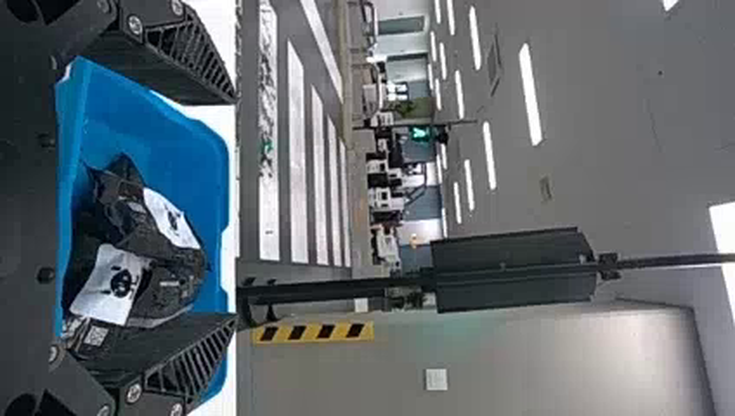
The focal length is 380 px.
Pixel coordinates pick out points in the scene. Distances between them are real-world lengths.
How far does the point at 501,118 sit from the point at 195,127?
19.731 feet

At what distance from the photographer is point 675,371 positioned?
2.156 m

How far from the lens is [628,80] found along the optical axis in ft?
8.877

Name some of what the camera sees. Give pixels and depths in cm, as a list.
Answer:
- packets (143, 226): 32.8 cm

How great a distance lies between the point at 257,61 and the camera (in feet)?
9.436

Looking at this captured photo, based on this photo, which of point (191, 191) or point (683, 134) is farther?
point (683, 134)

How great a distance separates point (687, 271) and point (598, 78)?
1684 millimetres

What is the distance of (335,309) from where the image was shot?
5.110 meters

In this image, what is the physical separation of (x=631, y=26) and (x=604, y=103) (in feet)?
1.967

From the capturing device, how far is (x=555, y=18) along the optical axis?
3747 millimetres

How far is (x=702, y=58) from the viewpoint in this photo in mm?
2060

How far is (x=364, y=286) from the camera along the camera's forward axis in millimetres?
1696

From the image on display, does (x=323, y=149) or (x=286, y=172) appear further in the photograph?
(x=323, y=149)

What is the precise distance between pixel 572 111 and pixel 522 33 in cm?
165.7

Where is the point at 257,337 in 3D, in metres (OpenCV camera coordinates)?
(-0.756, 0.854, 2.446)

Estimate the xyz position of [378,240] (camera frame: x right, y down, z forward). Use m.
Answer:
(0.122, 0.771, 8.611)

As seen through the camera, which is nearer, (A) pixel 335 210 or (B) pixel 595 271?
(B) pixel 595 271

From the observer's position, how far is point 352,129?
287.01 inches
